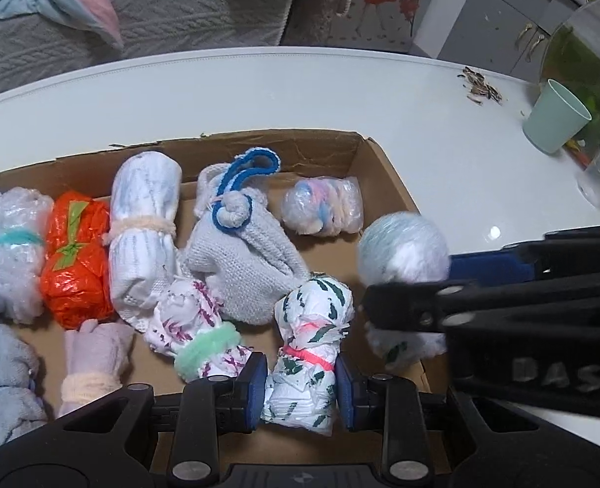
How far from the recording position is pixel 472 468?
5.5 cm

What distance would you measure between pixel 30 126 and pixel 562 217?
51.9cm

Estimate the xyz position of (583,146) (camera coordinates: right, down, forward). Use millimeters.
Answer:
(403, -152, 406)

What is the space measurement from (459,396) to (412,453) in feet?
0.092

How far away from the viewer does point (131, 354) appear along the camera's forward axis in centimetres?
16.4

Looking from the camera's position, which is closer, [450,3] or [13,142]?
[13,142]

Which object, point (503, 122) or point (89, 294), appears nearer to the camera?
point (89, 294)

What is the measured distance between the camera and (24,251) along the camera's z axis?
0.465 feet

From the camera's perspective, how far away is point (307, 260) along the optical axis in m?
0.216

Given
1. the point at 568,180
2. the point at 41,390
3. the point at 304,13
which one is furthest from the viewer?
the point at 304,13

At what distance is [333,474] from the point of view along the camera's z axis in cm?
5.8

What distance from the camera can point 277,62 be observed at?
13.66 inches

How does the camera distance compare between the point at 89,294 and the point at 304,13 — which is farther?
the point at 304,13

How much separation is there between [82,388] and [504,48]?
1.383 metres

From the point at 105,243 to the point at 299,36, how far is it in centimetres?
104.4

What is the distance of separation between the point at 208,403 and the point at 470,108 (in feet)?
1.435

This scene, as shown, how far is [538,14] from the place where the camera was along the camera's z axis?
831 millimetres

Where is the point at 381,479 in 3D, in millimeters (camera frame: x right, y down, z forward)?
(15, 42, 56)

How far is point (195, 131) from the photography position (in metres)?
0.266

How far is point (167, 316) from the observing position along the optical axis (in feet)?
0.496

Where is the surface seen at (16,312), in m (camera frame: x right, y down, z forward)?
(-0.134, 0.028, 0.135)

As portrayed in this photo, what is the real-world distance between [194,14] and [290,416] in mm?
949

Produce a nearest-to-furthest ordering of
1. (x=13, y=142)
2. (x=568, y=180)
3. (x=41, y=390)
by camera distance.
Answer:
(x=41, y=390) < (x=13, y=142) < (x=568, y=180)
